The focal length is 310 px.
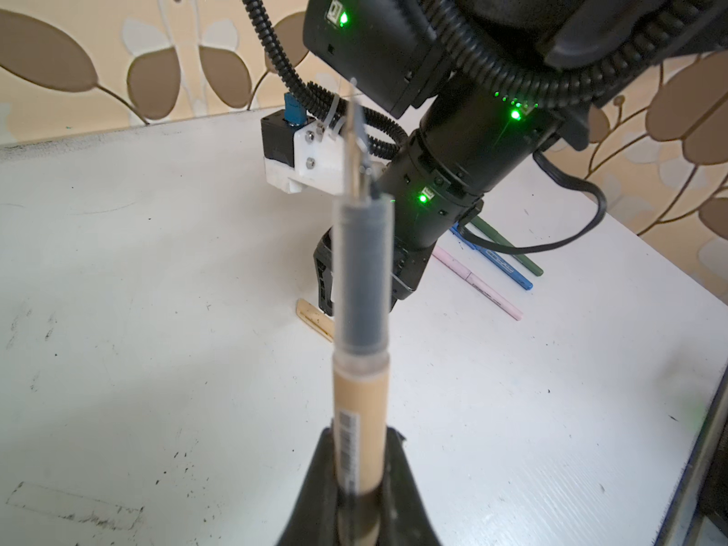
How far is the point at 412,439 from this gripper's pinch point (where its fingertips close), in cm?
21.0

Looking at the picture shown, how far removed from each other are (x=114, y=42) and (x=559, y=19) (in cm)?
51.7

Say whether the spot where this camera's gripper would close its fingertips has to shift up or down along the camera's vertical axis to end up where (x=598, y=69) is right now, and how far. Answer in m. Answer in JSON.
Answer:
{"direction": "up", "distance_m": 0.117}

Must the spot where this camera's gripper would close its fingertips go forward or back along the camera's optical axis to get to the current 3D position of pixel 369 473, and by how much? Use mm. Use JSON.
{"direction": "back", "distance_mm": 26}

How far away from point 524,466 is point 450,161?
0.28 m

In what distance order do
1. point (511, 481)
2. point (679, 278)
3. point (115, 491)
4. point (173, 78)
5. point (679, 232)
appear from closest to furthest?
point (115, 491) < point (511, 481) < point (173, 78) < point (679, 278) < point (679, 232)

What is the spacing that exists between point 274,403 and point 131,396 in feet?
0.38

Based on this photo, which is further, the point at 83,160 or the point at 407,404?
the point at 83,160

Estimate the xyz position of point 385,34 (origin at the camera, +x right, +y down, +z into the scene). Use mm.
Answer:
(10, -99, 135)

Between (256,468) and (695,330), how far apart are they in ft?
1.95

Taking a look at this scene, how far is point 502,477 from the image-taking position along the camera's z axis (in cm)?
27.7

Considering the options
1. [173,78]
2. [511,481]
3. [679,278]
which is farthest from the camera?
[679,278]

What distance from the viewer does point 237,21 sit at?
1.481 ft

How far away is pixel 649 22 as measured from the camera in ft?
0.33

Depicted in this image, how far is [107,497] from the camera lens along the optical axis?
21.4 centimetres

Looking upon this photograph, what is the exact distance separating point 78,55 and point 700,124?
904 mm

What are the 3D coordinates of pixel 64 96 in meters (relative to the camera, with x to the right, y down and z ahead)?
(-0.393, -0.216, 0.394)

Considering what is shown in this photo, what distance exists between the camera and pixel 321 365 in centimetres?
29.8

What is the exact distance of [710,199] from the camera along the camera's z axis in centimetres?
51.0

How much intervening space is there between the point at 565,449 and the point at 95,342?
0.45 meters

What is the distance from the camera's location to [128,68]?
412 millimetres

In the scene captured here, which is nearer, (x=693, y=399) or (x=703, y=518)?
(x=703, y=518)

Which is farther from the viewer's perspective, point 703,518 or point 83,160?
point 83,160

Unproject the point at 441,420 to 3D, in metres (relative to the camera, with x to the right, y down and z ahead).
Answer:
(0.074, 0.132, 0.293)

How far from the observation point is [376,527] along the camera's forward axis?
0.07m

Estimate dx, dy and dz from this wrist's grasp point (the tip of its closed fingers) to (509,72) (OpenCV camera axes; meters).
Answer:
(0.057, -0.122, 0.022)

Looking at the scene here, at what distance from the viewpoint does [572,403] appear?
1.092ft
